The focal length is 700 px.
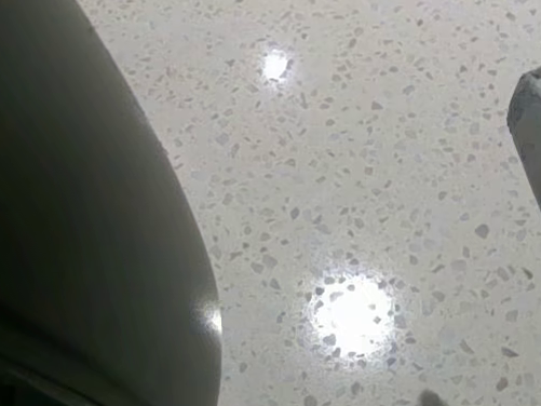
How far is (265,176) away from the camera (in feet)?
0.80

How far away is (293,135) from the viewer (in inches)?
9.81

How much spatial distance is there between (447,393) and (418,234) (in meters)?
0.05

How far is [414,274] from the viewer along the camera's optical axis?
0.738ft

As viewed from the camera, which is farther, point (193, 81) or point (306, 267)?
point (193, 81)

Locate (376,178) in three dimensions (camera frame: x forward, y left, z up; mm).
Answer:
(240, -35, 9)

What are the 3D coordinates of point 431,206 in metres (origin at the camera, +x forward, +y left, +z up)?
(0.234, -0.051, -0.001)

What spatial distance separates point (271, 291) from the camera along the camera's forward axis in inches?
8.86

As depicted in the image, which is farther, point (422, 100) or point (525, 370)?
point (422, 100)

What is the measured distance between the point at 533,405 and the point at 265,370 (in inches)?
2.96

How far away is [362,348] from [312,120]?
8.2 centimetres

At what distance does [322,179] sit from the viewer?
0.24 meters

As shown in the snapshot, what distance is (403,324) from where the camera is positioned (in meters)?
0.22

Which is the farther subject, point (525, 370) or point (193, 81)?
point (193, 81)

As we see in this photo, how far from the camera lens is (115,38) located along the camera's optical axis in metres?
0.28

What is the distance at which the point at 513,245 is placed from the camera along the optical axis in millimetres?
226

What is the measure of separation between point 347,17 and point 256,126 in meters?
0.06

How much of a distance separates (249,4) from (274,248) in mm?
106

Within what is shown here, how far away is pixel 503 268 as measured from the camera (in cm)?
22.4

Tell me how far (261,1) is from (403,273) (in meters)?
0.12

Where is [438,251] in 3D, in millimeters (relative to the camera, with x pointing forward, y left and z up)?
(227, -52, -15)
